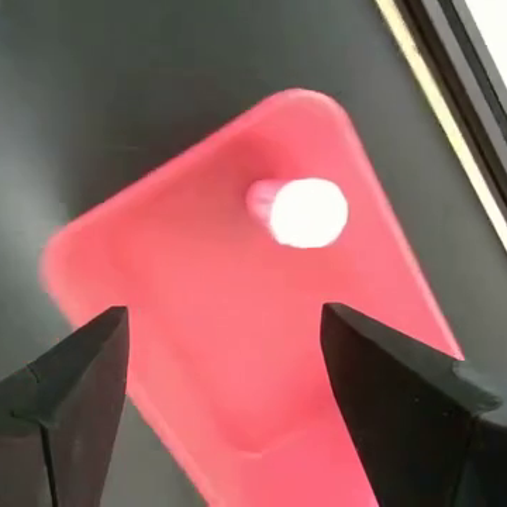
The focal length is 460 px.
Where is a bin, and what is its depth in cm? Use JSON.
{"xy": [165, 324], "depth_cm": 24.5}
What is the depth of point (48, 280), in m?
0.237
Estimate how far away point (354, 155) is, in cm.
17.1
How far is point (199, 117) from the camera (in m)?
0.228
